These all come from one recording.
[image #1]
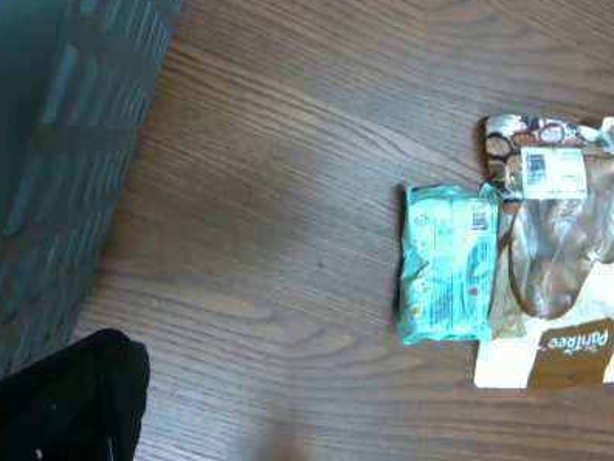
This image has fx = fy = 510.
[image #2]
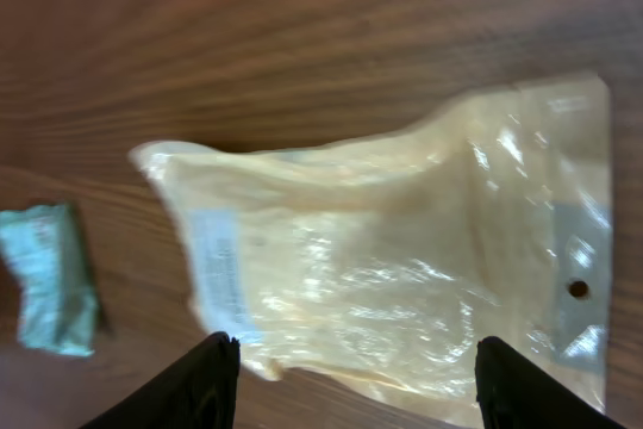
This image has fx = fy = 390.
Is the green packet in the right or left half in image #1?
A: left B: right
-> B
